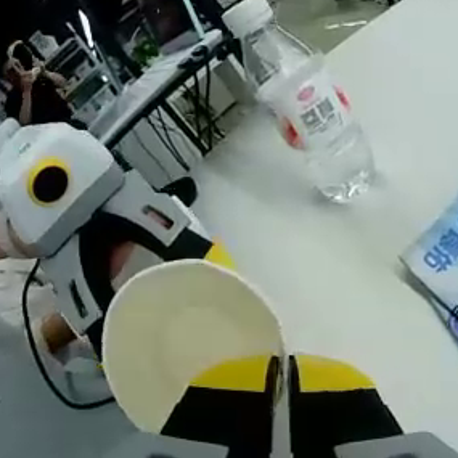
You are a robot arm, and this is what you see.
Let me know the depth of the bottle @ x=290, y=76. Reply in plain English.
From where the picture was taken, the bottle @ x=290, y=76 is about 21 cm away.
From this vantage point, how far off is the cup @ x=187, y=317? Reply in plain English.
The depth at the cup @ x=187, y=317 is 13 cm.
Teleop here, how wide is the bottle @ x=290, y=76 so I can set the jaws? Reply in plain English.
To grasp the bottle @ x=290, y=76, the gripper must open about 5 cm.
